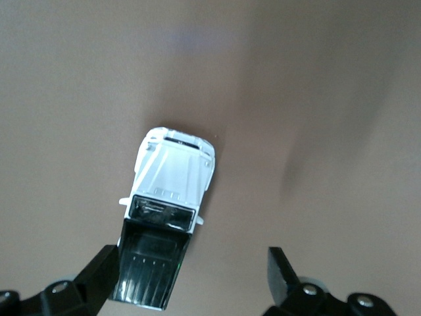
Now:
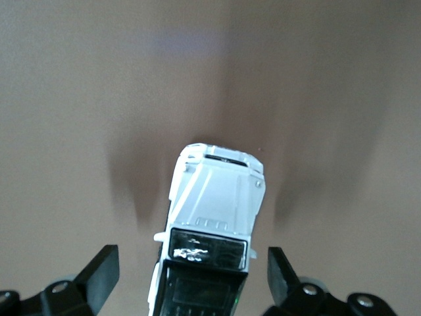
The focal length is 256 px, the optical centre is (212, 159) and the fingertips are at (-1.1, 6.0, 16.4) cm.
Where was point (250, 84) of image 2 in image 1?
[209, 81]
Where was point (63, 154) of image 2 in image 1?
[48, 128]
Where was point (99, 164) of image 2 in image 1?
[79, 139]
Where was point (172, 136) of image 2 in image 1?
[142, 120]
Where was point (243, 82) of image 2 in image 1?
[203, 79]
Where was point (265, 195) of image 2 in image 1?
[214, 175]
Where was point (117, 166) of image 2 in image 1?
[94, 142]
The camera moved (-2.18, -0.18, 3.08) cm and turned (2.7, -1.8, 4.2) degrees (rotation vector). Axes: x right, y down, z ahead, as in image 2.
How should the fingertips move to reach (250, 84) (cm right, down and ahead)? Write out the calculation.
In image 1: (209, 81)
Lens distortion: small
Without the rotation = (209, 81) rotated by (-2.7, 1.8, -4.2) degrees = (212, 94)
Parallax in x = 212 - 250 = -38 px
Pixels from centre = 212 - 212 = 0 px
Depth = (focal length * move right - pixels from centre * move ahead) / parallax = (256 * (-2.18) - 0 * 3.08) / (-38) = (-558.08 - 0) / (-38) = -558.08 / (-38) = 14.7 cm
Right of the camera = (x - centre x) * depth / focal length = (250 - 212) * 14.7 / 256 = 2.2 cm
Down from the camera = (y - centre y) * depth / focal length = (84 - 159) * 14.7 / 256 = -4.3 cm
Offset = (right, down, depth) - fingertips = (2.2, -4.3, 14.7) - (-1.1, 6.0, 16.4) = (3.3, -10.3, -1.7) cm
Would closing now pinch that exact spot? no
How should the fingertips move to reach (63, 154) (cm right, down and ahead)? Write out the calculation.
In image 1: (48, 128)
Lens distortion: small
Without the rotation = (48, 128) rotated by (-2.7, 1.8, -4.2) degrees = (58, 152)
Parallax in x = 58 - 63 = -5 px, too small to triangulate
Depth by eye ≈ 15.7 cm
Right of the camera = (x - centre x) * depth / focal length = (63 - 212) * 15.7 / 256 = -9.1 cm
Down from the camera = (y - centre y) * depth / focal length = (154 - 159) * 15.7 / 256 = -0.3 cm
Offset = (right, down, depth) - fingertips = (-9.1, -0.3, 15.7) - (-1.1, 6.0, 16.4) = (-8.0, -6.3, -0.7) cm
Would closing now pinch that exact spot? no
